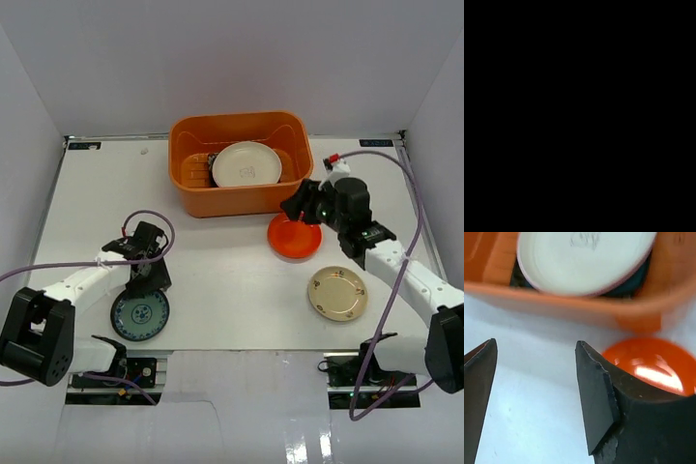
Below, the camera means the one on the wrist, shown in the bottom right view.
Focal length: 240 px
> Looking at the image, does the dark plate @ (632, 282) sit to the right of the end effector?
yes
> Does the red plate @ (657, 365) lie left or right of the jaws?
right
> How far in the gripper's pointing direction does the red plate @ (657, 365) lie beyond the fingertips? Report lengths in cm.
about 6.5 cm
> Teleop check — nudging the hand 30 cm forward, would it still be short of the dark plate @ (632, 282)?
no
